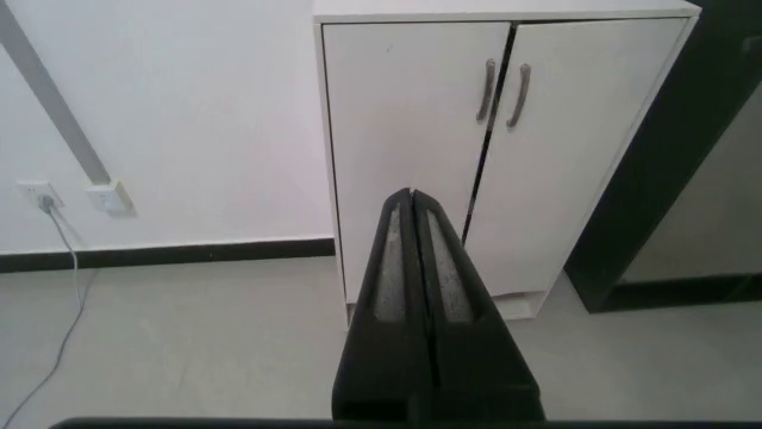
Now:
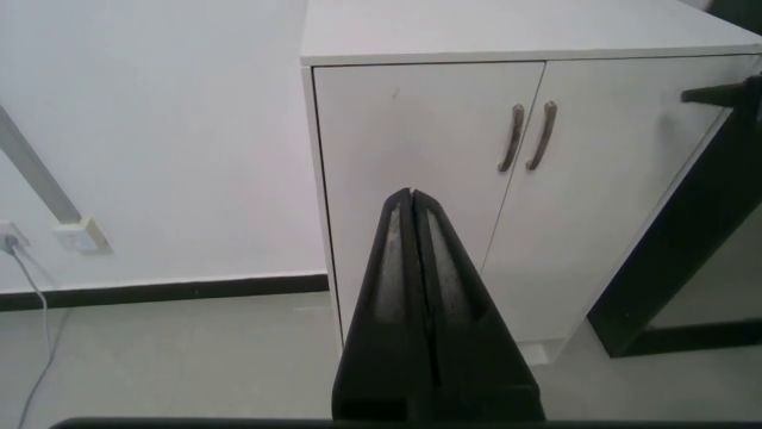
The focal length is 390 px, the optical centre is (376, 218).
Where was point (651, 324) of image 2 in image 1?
[623, 278]
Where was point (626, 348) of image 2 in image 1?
[602, 303]
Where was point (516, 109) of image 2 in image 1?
[488, 64]
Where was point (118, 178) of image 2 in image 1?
[147, 142]
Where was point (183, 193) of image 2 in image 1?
[204, 157]
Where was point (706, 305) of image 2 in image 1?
[673, 262]
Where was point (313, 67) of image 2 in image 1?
[323, 24]
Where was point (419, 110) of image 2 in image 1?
[409, 64]
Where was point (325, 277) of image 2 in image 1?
[332, 242]
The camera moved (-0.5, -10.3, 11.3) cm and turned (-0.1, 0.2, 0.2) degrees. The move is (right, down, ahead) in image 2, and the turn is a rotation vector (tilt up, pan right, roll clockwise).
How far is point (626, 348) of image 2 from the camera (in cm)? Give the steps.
Match in image 1: (602, 303)
Lens distortion: small
Without the rotation = (602, 303) rotated by (0.1, -0.2, -0.2) degrees = (600, 301)
Shift in y = 301 − 348 = -47 px
Pixels from centre = 301 − 218 = 83 px
Depth = (focal length × move down − pixels from centre × move ahead) / shift = (390 × (-10.3) − 83 × 11.3) / (-47) = (-4017 − 937.9) / (-47) = -4954.9 / (-47) = 105.4 cm
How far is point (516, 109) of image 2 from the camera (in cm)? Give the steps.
Match in image 1: (488, 64)
Lens distortion: small
Without the rotation = (488, 64) rotated by (0.1, -0.2, -0.2) degrees = (486, 63)
Shift in y = 63 − 109 = -46 px
Pixels from centre = 63 − 218 = -155 px
Depth = (focal length × move down − pixels from centre × move ahead) / shift = (390 × (-10.3) − (-155) × 11.3) / (-46) = (-4017 − (-1751.5)) / (-46) = -2265.5 / (-46) = 49.2 cm
